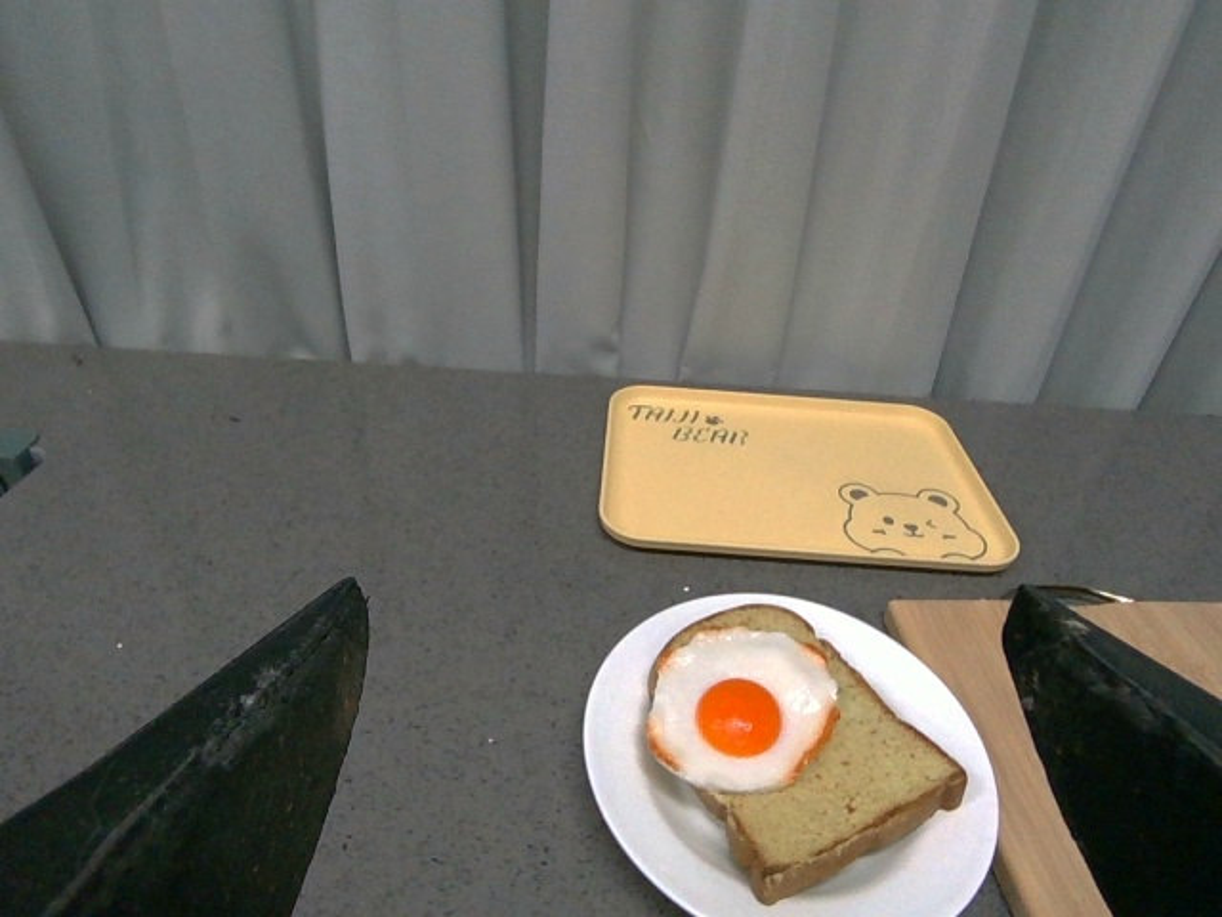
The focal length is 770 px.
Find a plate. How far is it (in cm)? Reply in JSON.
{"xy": [923, 877], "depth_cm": 33.3}
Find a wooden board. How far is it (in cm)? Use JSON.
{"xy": [1159, 625], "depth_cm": 48.9}
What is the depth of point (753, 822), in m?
0.33
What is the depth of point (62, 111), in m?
0.64
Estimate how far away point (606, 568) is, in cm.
52.4
